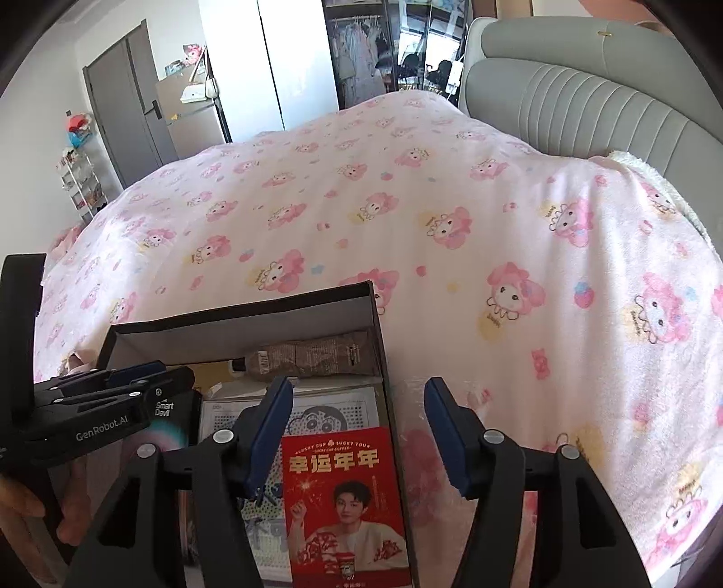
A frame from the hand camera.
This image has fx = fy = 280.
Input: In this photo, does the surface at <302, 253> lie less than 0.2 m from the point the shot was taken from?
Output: No
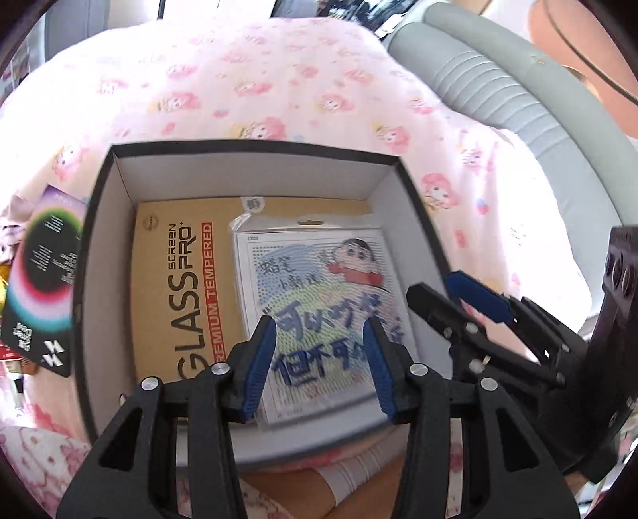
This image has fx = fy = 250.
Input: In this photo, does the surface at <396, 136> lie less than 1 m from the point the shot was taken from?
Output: Yes
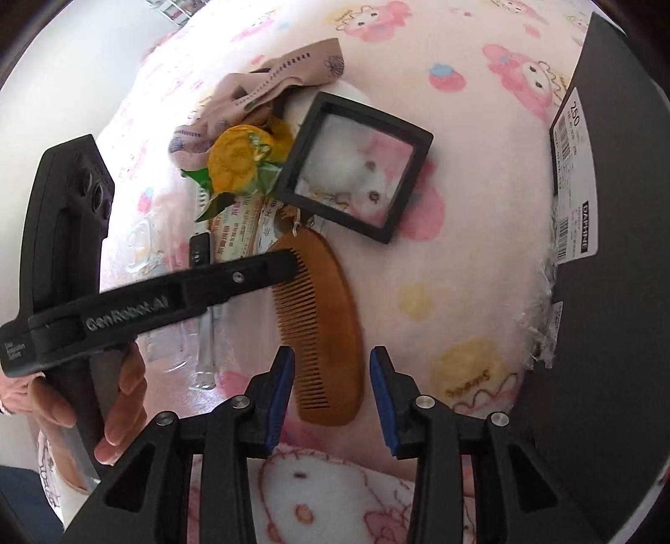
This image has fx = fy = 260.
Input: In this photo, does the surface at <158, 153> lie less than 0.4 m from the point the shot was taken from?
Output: Yes
